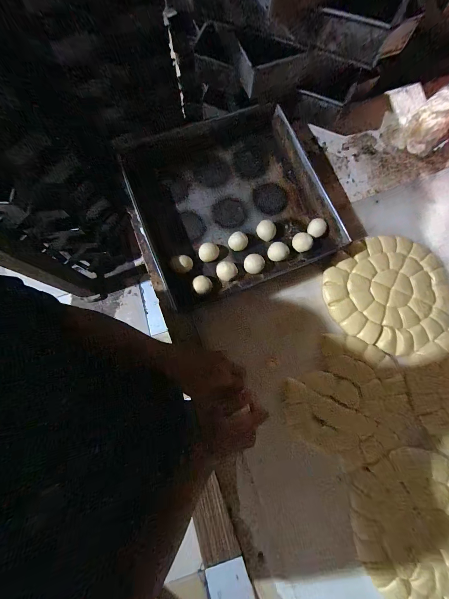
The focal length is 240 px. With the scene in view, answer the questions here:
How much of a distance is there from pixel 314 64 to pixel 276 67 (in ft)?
0.26

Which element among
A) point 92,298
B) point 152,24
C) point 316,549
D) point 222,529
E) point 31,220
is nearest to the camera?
point 316,549

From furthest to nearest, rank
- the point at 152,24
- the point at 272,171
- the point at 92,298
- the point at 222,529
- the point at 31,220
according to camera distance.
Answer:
the point at 92,298, the point at 222,529, the point at 31,220, the point at 152,24, the point at 272,171

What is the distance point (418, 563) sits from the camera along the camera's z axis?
44.4 cm

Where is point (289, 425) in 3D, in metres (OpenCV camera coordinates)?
(0.136, 0.265, 0.507)

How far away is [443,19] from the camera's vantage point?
0.65 meters

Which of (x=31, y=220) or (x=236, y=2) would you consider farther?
(x=31, y=220)

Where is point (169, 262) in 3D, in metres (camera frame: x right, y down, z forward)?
(-0.128, -0.086, 0.557)

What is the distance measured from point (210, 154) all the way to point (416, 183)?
55.7 centimetres

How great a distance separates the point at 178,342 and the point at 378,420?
1.504 ft

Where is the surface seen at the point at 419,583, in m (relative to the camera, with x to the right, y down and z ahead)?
(0.361, 0.525, 0.446)

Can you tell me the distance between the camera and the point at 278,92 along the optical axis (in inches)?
23.00

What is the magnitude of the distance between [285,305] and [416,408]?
0.34 m

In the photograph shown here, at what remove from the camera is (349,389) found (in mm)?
514

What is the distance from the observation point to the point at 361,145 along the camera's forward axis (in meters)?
0.68

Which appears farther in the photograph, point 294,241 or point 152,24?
point 152,24

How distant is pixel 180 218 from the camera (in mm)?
621

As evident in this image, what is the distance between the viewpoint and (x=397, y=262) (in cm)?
57.5

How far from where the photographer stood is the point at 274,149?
64.1 centimetres

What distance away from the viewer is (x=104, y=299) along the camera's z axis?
4.942 feet

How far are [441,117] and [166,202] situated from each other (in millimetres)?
734

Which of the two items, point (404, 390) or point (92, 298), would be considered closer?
point (404, 390)

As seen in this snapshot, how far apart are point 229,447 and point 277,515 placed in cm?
24.1
